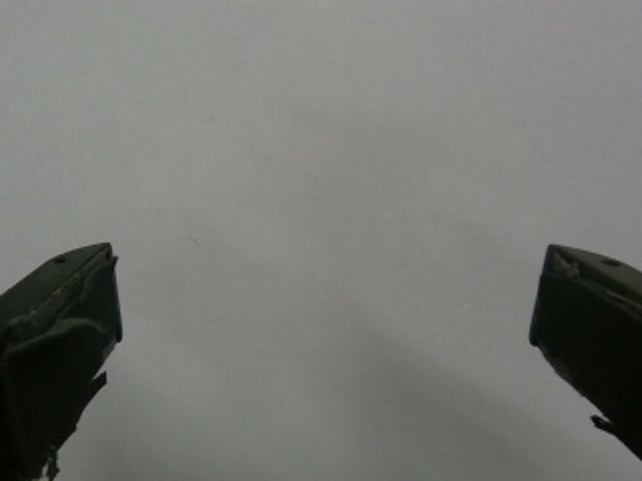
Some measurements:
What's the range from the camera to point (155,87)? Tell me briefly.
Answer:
It's roughly 8 inches from the lens.
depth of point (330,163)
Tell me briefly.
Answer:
It's 7 inches away.
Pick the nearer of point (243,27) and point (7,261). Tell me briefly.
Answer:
Point (7,261) is nearer.
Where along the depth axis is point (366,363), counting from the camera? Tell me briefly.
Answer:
6 inches from the camera.
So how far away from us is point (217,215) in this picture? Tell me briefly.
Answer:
Maybe 7 inches.
